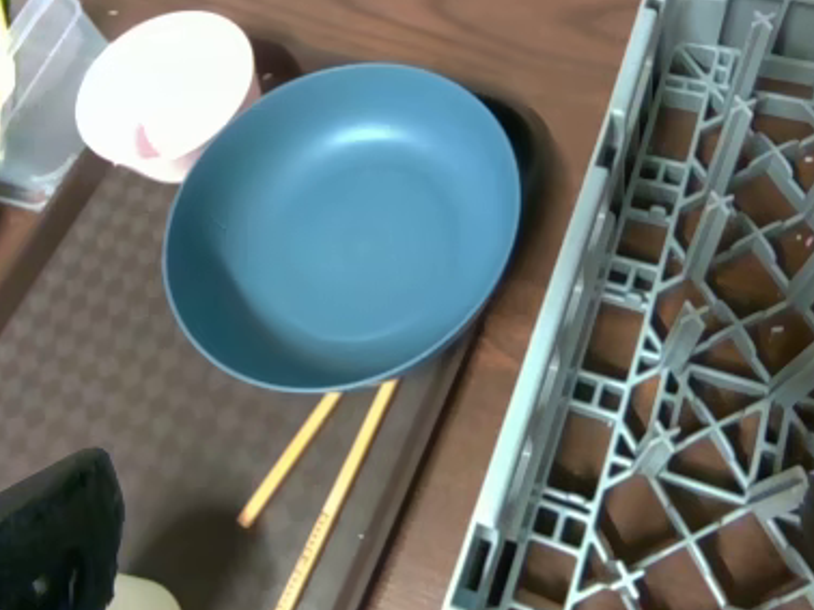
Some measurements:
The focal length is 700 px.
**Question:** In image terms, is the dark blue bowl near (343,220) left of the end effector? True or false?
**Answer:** True

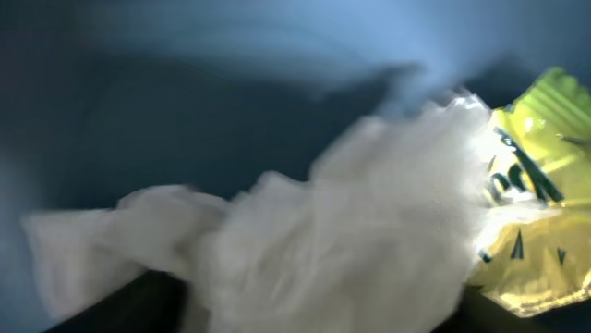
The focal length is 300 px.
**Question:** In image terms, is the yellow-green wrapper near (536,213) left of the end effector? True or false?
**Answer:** False

